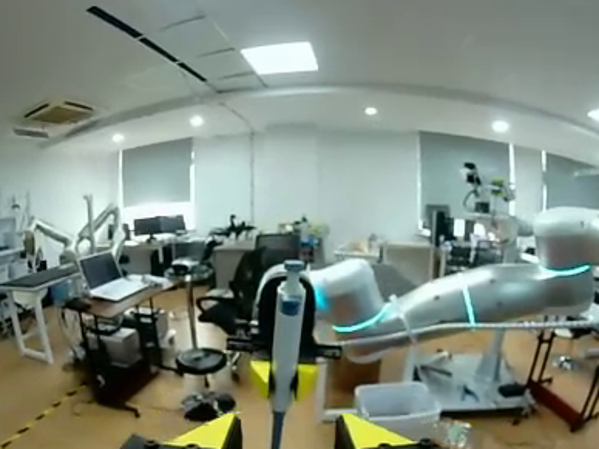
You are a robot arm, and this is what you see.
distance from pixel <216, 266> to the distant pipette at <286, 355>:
3.70m.
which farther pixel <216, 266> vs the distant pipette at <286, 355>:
Pixel <216, 266>.
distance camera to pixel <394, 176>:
4.89m.
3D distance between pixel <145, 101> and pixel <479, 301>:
4.04m.
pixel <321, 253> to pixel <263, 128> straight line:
2.23m.
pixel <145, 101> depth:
3.47m.
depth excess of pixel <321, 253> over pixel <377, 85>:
1.42m.
